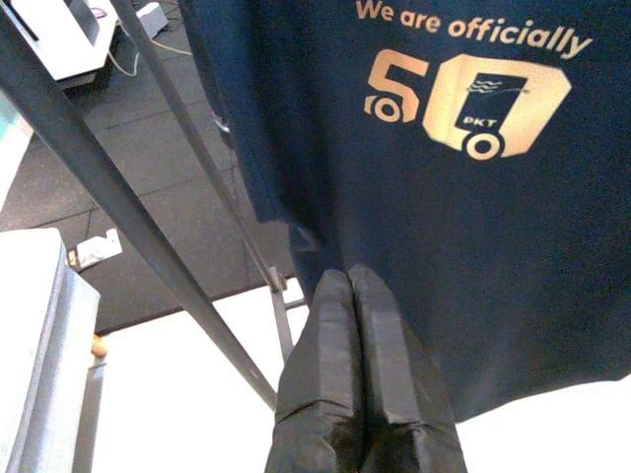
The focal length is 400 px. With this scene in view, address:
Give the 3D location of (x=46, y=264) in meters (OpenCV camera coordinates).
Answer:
(-0.458, 0.045, 0.677)

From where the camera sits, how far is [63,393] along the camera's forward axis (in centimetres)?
65.9

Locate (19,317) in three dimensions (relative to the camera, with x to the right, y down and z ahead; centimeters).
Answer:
(-44.1, 11.7, 59.2)

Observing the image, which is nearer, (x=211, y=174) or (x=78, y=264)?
(x=211, y=174)

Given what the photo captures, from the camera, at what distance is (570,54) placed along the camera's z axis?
209mm

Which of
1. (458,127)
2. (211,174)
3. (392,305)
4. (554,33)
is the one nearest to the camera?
(392,305)

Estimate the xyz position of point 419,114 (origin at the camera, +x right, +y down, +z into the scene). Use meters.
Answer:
(0.067, -0.082, 0.268)

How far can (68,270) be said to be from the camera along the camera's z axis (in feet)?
2.506

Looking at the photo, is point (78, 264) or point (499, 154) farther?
point (78, 264)

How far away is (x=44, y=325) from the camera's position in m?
0.615

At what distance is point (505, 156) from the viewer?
0.263m

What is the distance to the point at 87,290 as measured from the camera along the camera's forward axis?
83.1cm

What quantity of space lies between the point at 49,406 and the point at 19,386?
3.63 inches

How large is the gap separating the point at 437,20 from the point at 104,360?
1030mm

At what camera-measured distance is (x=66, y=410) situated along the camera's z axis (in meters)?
0.659

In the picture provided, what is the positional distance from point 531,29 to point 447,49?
4.3 centimetres

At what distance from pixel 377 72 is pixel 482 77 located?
0.217 ft

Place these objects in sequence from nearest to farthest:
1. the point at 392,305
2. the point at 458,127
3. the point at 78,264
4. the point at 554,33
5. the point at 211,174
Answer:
1. the point at 392,305
2. the point at 554,33
3. the point at 458,127
4. the point at 211,174
5. the point at 78,264

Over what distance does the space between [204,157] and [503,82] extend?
450mm

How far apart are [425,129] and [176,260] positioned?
0.193m

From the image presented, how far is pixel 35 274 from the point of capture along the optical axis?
2.143ft

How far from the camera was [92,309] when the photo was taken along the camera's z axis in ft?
2.726

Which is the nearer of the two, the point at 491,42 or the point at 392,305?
the point at 392,305
